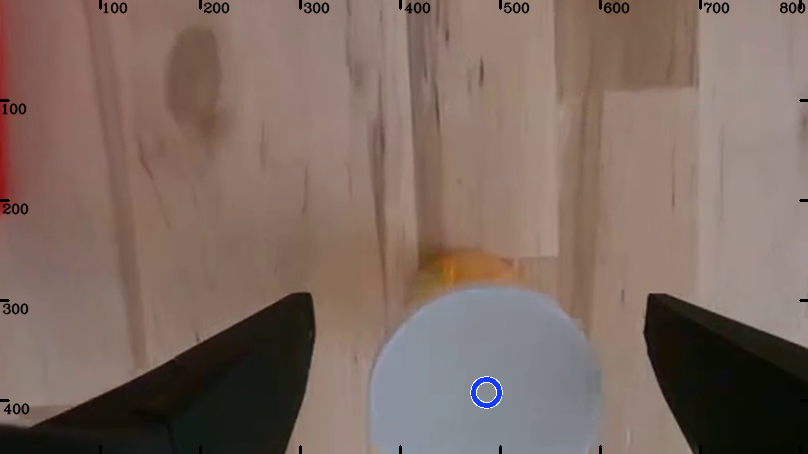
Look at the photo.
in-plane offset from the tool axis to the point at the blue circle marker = Left by 0.2 centimeters / down by 0.6 centimeters
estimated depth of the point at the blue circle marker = 9.3 centimeters
